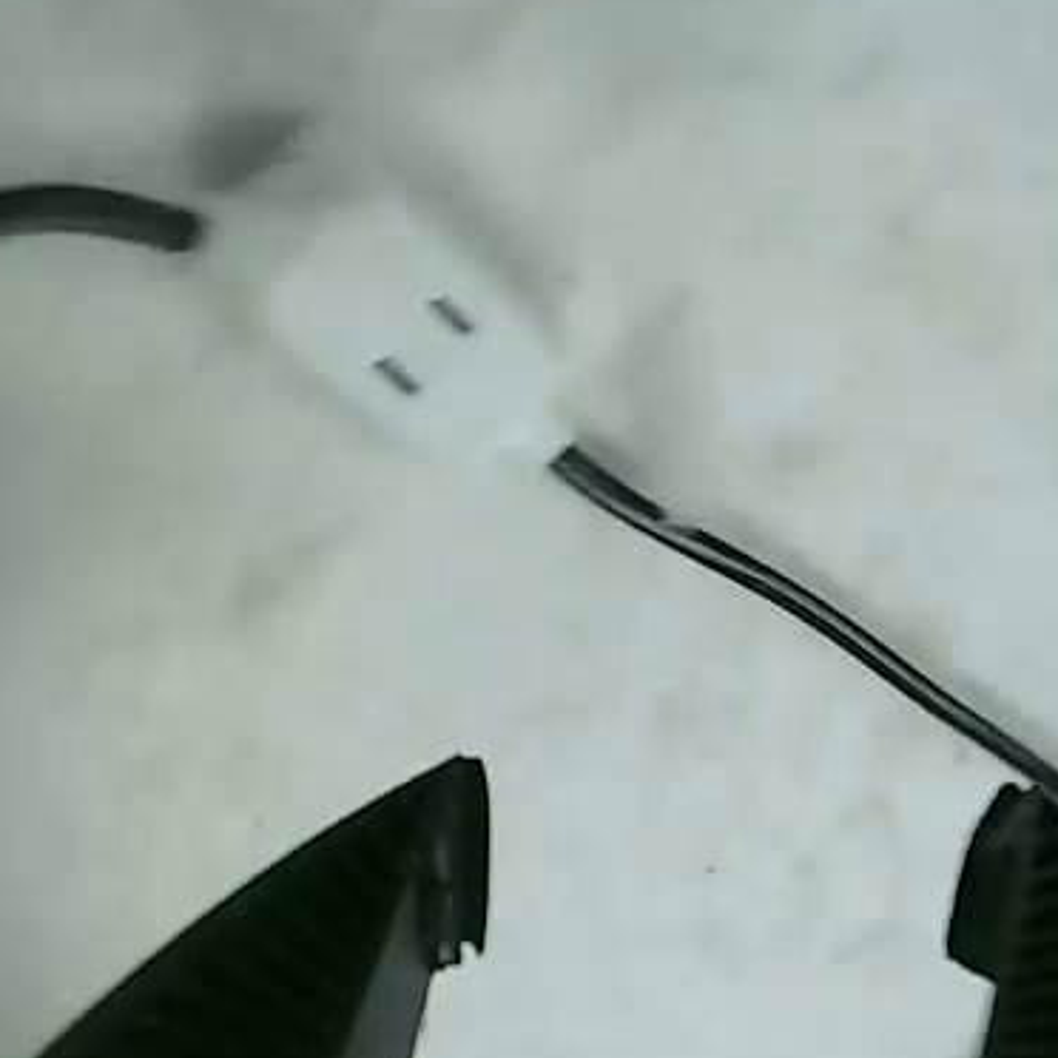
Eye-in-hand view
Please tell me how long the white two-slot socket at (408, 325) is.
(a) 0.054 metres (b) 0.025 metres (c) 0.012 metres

(a)

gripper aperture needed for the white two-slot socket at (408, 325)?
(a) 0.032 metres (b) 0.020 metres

(a)

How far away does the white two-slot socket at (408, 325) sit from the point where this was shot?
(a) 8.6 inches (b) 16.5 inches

(a)

